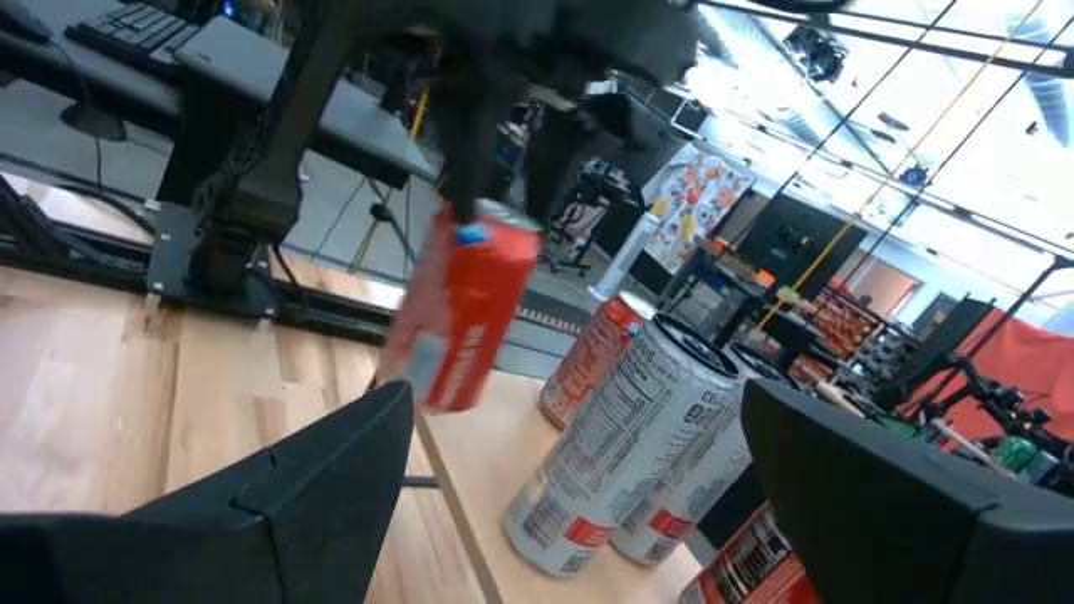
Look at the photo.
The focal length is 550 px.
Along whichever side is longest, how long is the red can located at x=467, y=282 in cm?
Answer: Roughly 12.5 cm at its longest.
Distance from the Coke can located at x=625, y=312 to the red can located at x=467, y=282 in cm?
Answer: Somewhere around 19.0 cm.
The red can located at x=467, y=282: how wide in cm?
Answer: The red can located at x=467, y=282: about 6.0 cm.
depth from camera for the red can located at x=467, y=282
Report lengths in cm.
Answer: I'd say 29.6 cm.
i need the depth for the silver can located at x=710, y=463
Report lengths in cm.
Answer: I'd say 33.6 cm.
